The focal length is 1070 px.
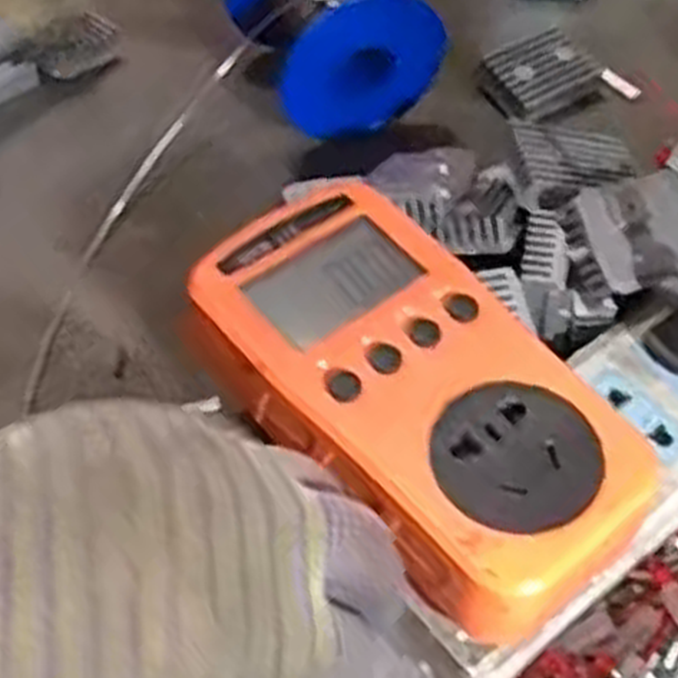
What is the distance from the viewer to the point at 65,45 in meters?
0.41

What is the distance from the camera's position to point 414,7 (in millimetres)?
388

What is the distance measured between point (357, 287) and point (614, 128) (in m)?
0.20

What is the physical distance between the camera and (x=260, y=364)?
274 mm

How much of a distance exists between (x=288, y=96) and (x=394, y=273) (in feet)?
0.39

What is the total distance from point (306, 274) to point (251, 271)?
1.5 cm

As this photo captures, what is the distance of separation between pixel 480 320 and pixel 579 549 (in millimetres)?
68

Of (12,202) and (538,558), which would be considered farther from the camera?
(12,202)

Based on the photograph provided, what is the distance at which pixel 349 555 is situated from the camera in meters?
0.23

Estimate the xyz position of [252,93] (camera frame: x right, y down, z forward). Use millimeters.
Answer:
(-35, -101, 437)

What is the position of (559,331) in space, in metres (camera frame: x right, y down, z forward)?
(0.070, -0.002, 0.338)

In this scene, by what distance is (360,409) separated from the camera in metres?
0.27

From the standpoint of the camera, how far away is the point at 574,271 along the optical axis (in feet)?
1.09

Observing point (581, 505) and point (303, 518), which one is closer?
point (303, 518)

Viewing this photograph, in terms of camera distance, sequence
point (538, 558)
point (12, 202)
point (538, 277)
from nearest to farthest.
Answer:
point (538, 558) < point (538, 277) < point (12, 202)

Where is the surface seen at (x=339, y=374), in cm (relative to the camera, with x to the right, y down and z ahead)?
(0.0, 0.9, 27.0)

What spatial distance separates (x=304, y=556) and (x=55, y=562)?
1.88 inches

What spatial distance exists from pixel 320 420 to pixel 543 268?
0.10 metres

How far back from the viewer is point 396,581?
0.24 metres

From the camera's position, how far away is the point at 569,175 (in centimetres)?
34.3

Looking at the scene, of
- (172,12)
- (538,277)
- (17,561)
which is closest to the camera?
(17,561)

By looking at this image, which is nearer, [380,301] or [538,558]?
[538,558]

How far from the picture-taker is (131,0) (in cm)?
46.5
